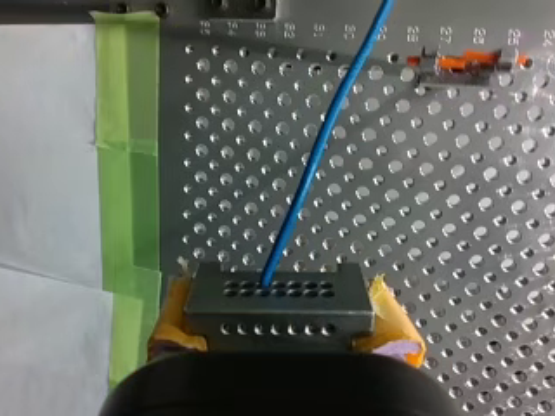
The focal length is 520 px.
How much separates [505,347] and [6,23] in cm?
43.9

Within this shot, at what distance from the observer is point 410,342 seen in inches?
4.41

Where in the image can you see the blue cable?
(319, 155)

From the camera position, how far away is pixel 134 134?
39.4 centimetres

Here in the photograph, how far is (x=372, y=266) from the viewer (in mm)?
375

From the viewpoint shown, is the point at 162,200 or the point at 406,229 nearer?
the point at 406,229

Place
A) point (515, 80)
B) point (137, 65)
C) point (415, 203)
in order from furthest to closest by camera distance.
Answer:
point (137, 65)
point (415, 203)
point (515, 80)

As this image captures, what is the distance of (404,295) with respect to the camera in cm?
37.3

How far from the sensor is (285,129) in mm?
370

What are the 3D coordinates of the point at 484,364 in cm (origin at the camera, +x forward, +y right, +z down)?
(37.0, 14.7, 11.1)

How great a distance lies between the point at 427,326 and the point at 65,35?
341 mm

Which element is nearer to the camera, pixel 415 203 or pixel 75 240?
pixel 415 203

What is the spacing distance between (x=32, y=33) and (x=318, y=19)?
8.57 inches

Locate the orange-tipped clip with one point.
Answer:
[467, 61]

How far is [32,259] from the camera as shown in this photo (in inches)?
17.34

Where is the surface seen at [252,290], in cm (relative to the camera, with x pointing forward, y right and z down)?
(11.9, -0.6, 1.9)

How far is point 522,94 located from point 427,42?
68 millimetres

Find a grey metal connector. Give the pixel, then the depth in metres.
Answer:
(280,290), 0.119 metres

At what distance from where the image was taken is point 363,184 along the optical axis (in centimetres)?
36.3

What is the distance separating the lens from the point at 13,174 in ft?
1.404
